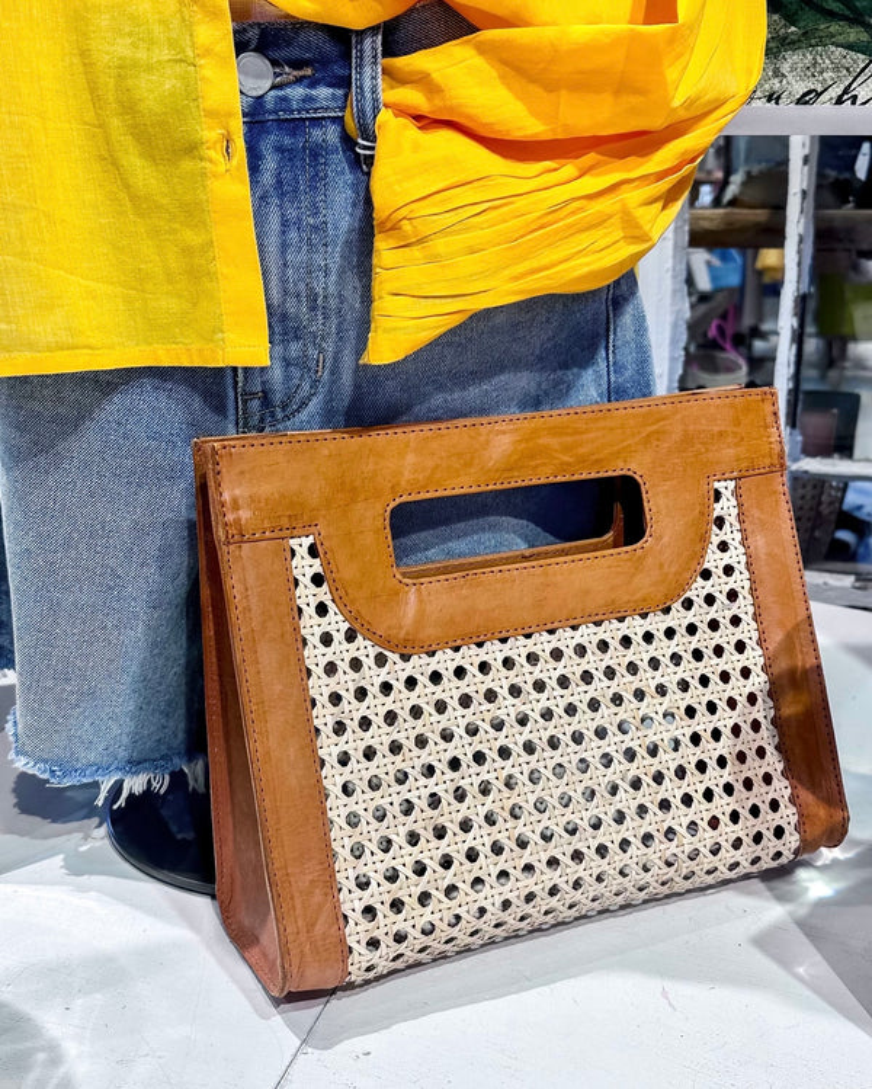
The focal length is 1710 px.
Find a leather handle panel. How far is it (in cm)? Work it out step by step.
Position in the image: (499, 460)
Edges: (224, 529), (782, 468)
Size in the image = √((782 − 224)² + (529 − 468)²) = 561 px
True size ≈ 27.1 cm
Distance from the camera = focal length × true size / size in the image = 1710 × 27.1 / 561 = 82.6 cm
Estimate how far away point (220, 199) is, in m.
0.774
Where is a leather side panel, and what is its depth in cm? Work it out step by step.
Position in the image: (230, 775)
Edges: (195, 448), (273, 993)
Size in the image = √((273 − 195)² + (993 − 448)²) = 551 px
True size ≈ 26.2 cm
Distance from the camera = focal length × true size / size in the image = 1710 × 26.2 / 551 = 81.3 cm
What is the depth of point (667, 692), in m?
0.848
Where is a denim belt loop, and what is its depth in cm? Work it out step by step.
Position in the image: (366, 89)
Edges: (365, 172), (368, 26)
Size in the image = √((368 − 365)² + (172 − 26)²) = 146 px
True size ≈ 6.7 cm
Distance from the camera = focal length × true size / size in the image = 1710 × 6.7 / 146 = 78.5 cm
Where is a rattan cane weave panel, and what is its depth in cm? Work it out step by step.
Position in the image: (542, 765)
Edges: (329, 813), (769, 713)
Size in the image = √((769 − 329)² + (813 − 713)²) = 451 px
True size ≈ 21.6 cm
Distance from the camera = focal length × true size / size in the image = 1710 × 21.6 / 451 = 81.9 cm
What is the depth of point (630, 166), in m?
0.814
